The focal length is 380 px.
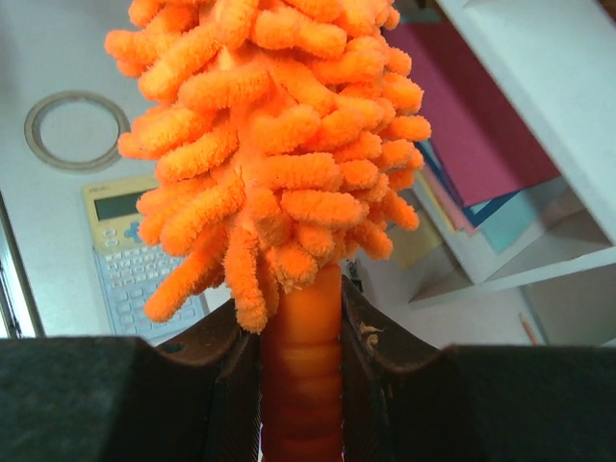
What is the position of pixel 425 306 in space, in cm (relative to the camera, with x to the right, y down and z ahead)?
(13.3, 8.0, 42.7)

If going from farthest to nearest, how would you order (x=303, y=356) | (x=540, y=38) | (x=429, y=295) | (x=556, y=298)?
(x=556, y=298), (x=429, y=295), (x=540, y=38), (x=303, y=356)

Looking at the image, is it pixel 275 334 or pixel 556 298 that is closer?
pixel 275 334

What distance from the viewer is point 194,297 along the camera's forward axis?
369mm

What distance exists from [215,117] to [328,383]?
73 millimetres

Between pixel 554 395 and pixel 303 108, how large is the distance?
0.224ft

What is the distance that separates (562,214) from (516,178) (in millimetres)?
71

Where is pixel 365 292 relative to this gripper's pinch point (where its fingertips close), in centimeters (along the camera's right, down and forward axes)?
(6.8, 4.8, 28.7)

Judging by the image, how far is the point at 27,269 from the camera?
0.341 metres

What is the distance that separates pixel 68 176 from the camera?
1.237 feet

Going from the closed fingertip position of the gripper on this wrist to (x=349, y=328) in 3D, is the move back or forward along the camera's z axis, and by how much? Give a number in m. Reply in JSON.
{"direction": "back", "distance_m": 0.058}

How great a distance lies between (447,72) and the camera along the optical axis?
40.0cm

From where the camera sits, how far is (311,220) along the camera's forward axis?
86mm

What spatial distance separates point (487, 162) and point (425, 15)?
183mm

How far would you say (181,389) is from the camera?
0.159 feet

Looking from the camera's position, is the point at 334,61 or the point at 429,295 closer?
the point at 334,61

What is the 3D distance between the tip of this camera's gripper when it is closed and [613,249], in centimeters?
21.4

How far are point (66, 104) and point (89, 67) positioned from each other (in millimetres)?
54

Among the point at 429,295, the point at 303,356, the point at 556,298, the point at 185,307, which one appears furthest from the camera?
the point at 556,298

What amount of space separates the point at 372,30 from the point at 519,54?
0.214m

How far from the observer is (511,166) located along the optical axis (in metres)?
0.385

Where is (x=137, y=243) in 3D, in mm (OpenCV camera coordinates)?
(-162, 8, 363)

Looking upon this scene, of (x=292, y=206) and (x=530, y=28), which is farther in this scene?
(x=530, y=28)

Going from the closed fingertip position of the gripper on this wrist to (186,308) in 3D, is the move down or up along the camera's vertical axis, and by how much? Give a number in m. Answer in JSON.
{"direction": "down", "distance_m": 0.052}

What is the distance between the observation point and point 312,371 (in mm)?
98

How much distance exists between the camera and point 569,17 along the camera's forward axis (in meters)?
0.285

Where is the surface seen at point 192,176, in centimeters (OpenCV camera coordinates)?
(-2.7, -1.4, 9.0)
